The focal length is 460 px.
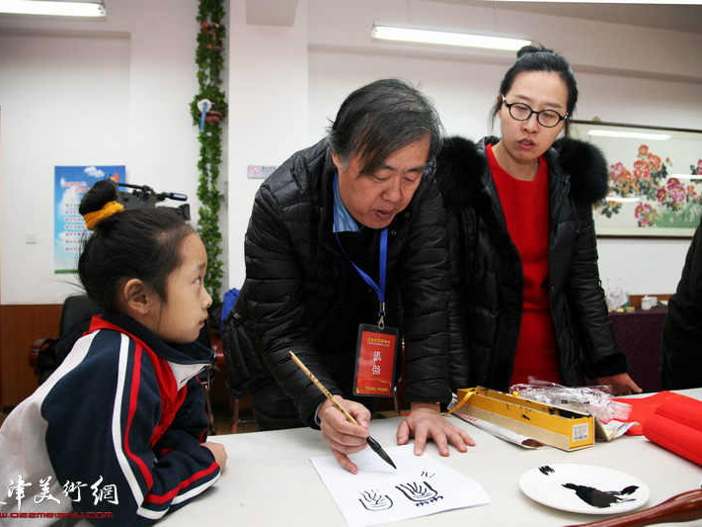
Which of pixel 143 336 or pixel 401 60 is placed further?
pixel 401 60

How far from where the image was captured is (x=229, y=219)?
3.77m

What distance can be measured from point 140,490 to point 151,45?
4.21 meters

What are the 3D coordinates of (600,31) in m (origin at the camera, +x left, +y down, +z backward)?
(-2.51, -2.33, -4.59)

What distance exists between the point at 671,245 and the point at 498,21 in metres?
2.95

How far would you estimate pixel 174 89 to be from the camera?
4.04 metres

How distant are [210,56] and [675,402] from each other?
4017mm

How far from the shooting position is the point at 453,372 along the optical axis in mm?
1295

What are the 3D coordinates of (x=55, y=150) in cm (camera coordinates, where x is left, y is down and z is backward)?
(256, -98, -403)

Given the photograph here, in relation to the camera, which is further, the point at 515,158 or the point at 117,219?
the point at 515,158

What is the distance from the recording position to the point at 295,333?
1.10m

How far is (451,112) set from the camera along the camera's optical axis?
4.46 m

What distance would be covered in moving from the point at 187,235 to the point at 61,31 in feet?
13.6

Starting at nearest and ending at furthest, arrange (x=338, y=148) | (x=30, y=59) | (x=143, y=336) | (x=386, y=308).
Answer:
(x=143, y=336) → (x=338, y=148) → (x=386, y=308) → (x=30, y=59)

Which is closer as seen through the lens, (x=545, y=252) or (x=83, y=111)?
(x=545, y=252)

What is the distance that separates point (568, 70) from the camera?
1.35 m

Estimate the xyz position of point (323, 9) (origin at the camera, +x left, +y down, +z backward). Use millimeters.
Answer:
(242, -2233, -4051)

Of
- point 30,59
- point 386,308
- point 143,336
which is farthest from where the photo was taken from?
point 30,59

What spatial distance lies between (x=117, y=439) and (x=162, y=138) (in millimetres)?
3859

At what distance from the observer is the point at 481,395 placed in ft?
3.89

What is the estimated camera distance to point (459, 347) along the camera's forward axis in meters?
1.31

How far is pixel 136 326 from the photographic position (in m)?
0.80

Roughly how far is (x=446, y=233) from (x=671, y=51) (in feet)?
16.8
